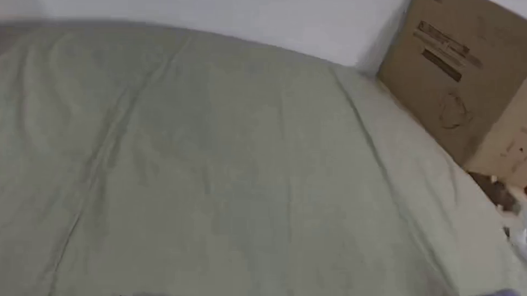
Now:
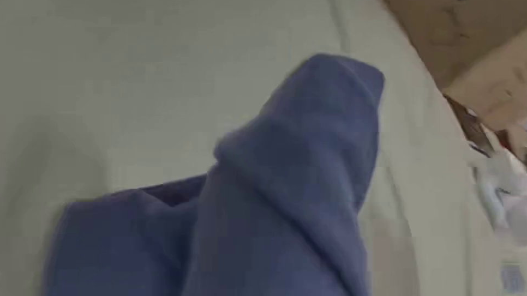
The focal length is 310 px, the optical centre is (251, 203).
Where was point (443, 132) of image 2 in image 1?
[471, 204]
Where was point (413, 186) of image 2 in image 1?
[452, 257]
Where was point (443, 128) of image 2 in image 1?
[471, 200]
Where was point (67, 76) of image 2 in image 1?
[198, 214]
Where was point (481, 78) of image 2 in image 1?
[494, 146]
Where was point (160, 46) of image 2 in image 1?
[253, 187]
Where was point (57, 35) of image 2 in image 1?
[180, 184]
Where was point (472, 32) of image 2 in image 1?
[476, 109]
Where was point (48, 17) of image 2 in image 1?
[168, 169]
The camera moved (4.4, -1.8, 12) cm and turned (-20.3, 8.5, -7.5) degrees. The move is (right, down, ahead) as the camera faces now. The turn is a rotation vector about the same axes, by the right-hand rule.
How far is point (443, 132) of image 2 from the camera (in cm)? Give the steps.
Match in image 1: (471, 204)
Lens distortion: too large to triangulate
Depth by eye ≈ 60.1 cm
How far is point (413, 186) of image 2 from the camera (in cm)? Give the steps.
Match in image 1: (452, 257)
Lens distortion: too large to triangulate
Depth by eye ≈ 41.4 cm
